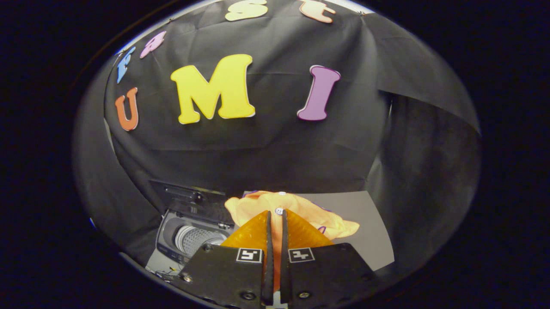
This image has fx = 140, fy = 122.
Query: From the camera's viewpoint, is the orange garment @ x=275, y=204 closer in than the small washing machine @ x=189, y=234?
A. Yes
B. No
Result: A. Yes
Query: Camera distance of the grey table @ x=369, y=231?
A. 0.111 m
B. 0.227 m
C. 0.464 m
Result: B. 0.227 m
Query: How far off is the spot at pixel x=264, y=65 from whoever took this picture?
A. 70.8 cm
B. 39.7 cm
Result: B. 39.7 cm
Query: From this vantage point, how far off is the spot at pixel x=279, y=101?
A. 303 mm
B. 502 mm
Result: B. 502 mm
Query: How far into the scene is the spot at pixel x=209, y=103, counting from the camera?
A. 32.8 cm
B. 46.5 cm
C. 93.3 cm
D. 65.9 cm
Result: B. 46.5 cm
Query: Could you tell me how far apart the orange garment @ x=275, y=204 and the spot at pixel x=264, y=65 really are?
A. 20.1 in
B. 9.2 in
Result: A. 20.1 in
